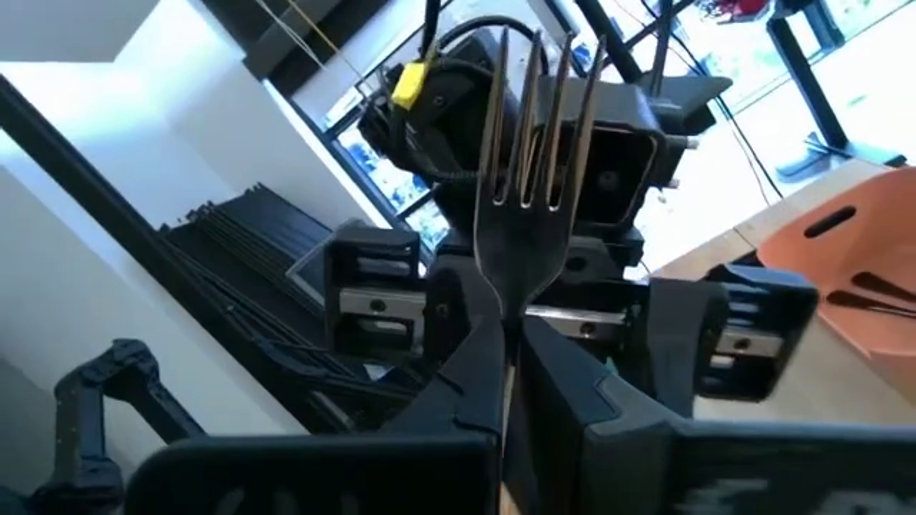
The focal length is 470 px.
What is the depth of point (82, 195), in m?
0.564
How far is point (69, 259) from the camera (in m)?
1.758
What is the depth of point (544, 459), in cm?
7.7
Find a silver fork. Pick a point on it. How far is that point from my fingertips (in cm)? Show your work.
Where the fingertips would meet: at (512, 336), depth ≈ 10.9 cm
Silver fork: at (523, 222), depth ≈ 10.4 cm
Ahead = object depth - fingertip depth = 10.4 - 10.9 = -0.5 cm
Right of the fingertips ≈ 0.2 cm
Down from the fingertips ≈ -2.6 cm
Total distance = √(ahead² + right² + down²) = √((-0.5)² + 0.2² + (-2.6)²) = 2.7 cm
